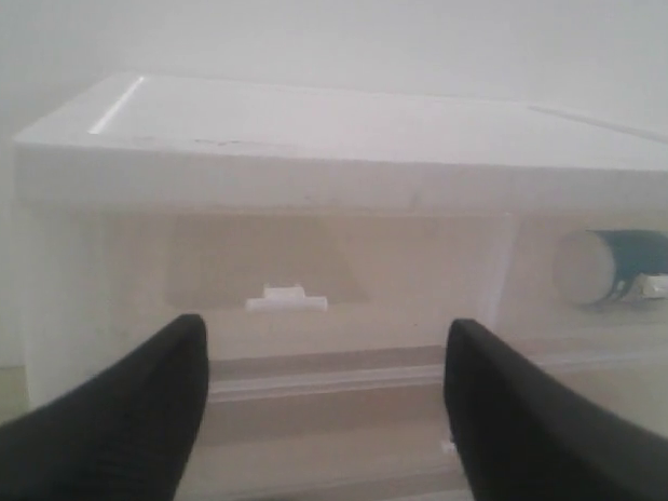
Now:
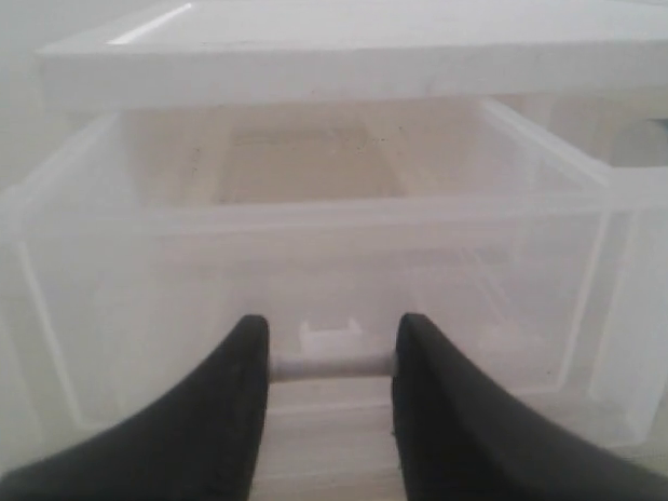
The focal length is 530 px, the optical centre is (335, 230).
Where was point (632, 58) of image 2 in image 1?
[590, 186]
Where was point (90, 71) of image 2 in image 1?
[73, 165]
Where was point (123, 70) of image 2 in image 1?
[111, 166]
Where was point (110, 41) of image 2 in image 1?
[90, 130]
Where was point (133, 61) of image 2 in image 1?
[124, 157]
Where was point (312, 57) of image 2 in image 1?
[309, 167]
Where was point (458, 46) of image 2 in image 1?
[444, 166]
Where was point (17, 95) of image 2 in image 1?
out of view
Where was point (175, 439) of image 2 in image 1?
on the gripper
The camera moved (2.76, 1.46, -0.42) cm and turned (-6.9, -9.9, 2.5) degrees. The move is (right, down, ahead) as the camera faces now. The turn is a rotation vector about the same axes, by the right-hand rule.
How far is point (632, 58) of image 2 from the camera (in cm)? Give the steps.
Same point in image 1: (590, 186)
Lens distortion: small
Corrected for the turn = (590, 186) rotated by (6.9, 9.9, -2.5) degrees = (717, 97)
Shift in x = 717 - 632 = 85 px
Pixels from centre = 717 - 335 = 382 px
Depth = (focal length · move right - pixels from centre · move ahead) / shift = (530 · 2.76 - 382 · (-0.42)) / 85 = (1462.8 - (-160.44)) / 85 = 1623.24 / 85 = 19.1 cm
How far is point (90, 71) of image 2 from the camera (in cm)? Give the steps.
Same point in image 1: (73, 165)
Lens distortion: small
Corrected for the turn = (73, 165) rotated by (6.9, 9.9, -2.5) degrees = (171, 115)
Shift in x = 171 - 90 = 81 px
Pixels from centre = 171 - 335 = -164 px
Depth = (focal length · move right - pixels from centre · move ahead) / shift = (530 · 2.76 - (-164) · (-0.42)) / 81 = (1462.8 - 68.88) / 81 = 1393.92 / 81 = 17.2 cm
